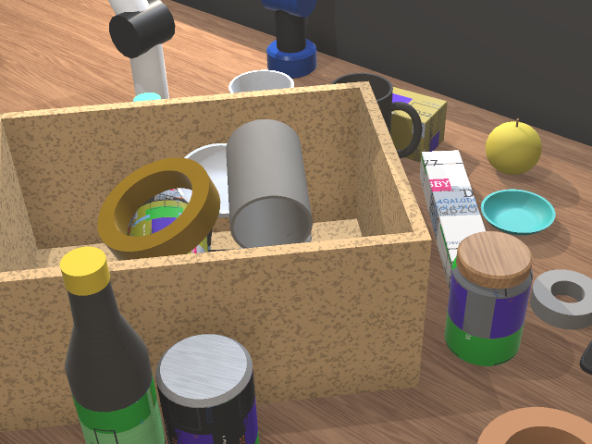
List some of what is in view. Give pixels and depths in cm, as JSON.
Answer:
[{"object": "bowl", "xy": [517, 212], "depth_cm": 94.7}, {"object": "mug", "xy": [263, 176], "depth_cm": 70.4}]

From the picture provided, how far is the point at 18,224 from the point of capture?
844 millimetres

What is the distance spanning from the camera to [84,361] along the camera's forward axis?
0.574 m

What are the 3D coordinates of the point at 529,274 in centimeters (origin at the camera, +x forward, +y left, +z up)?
(72.2, -20.0, -4.5)

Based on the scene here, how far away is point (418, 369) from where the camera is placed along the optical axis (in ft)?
2.429

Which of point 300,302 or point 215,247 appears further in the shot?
point 215,247

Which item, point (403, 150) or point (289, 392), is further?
point (403, 150)

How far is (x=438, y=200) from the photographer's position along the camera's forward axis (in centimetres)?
91.5

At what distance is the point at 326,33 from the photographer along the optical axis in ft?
4.128

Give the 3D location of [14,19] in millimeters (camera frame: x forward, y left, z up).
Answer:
(1419, 481, 345)

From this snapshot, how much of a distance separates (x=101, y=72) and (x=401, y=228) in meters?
0.710

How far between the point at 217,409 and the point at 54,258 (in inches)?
14.68

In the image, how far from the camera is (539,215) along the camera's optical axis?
937 mm

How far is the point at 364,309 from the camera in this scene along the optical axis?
0.688m

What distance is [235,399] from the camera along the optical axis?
616 millimetres

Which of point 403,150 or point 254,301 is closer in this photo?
point 254,301

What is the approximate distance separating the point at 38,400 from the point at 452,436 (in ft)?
1.158

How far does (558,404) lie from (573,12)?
0.484 m
